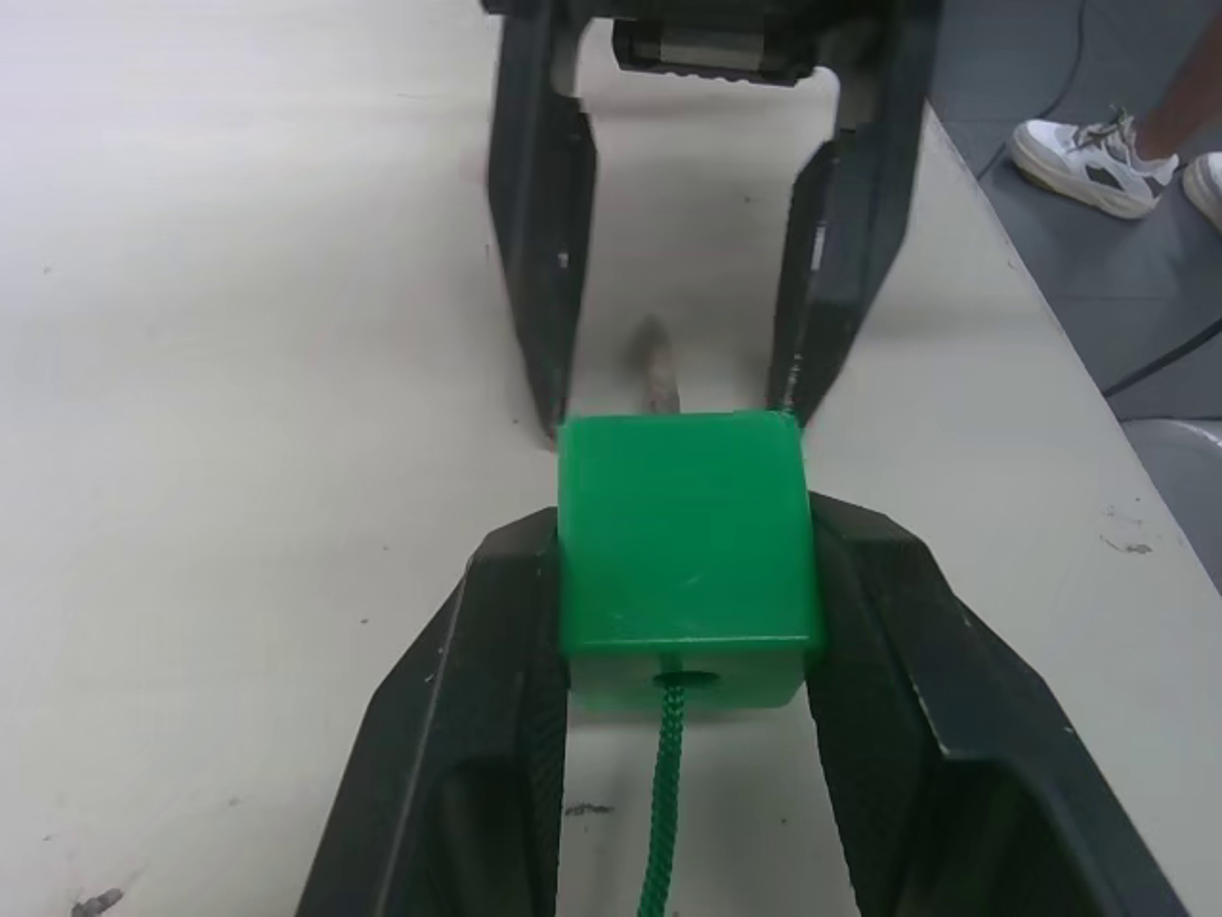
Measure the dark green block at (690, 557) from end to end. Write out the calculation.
Actual size ≈ 3.4 cm
Edge pixels: (688, 414), (693, 703)
Size in the image = √((693 − 688)² + (703 − 414)²) = 289 px
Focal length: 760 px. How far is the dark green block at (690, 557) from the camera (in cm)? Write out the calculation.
Distance = focal length × actual size ÷ size in the image = 760 × 3.4 ÷ 289 = 8.9 cm
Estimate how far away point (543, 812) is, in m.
0.07
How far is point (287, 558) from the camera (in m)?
0.11
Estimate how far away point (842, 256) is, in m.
0.11
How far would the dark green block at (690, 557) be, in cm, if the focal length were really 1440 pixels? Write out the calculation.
Distance = focal length × actual size ÷ size in the image = 1440 × 3.4 ÷ 289 = 16.9 cm
